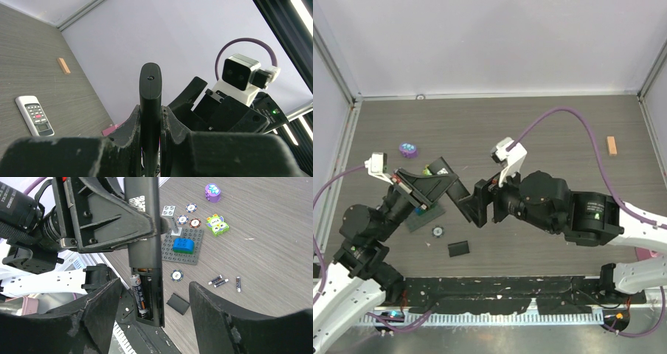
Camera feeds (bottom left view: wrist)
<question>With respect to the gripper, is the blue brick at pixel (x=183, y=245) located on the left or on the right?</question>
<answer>right</answer>
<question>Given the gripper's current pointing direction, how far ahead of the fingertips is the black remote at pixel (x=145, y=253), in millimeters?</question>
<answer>approximately 24 millimeters</answer>
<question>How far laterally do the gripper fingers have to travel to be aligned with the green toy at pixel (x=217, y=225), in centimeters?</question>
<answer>19.4 centimeters to the right</answer>
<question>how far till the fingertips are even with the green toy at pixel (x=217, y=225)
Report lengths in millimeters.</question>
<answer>approximately 341 millimeters</answer>
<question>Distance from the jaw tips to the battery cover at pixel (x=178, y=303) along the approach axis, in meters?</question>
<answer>approximately 0.130 meters</answer>
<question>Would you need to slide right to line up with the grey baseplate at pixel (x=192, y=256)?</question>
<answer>yes</answer>
